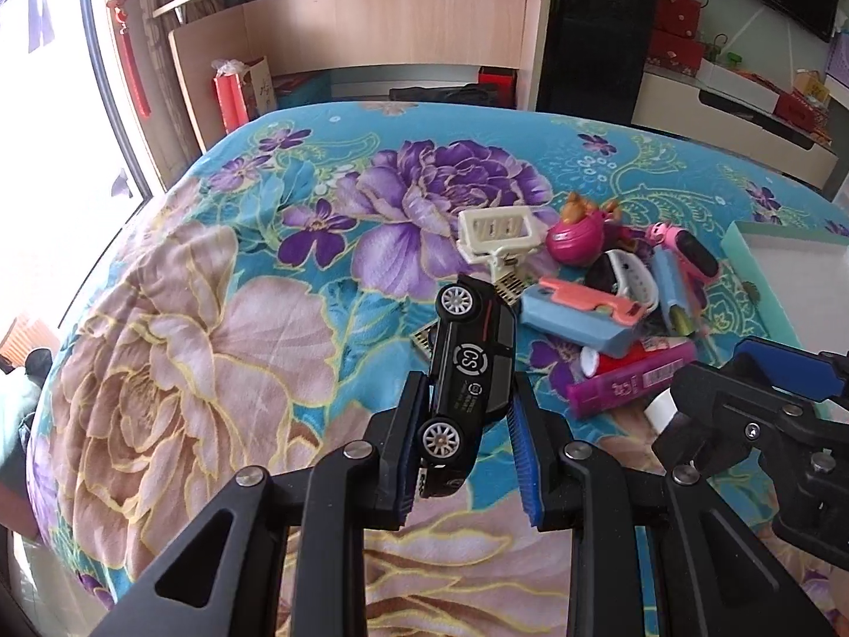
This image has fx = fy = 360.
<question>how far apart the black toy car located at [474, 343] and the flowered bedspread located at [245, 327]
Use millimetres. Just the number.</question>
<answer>175</answer>
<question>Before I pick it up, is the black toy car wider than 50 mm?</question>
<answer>no</answer>
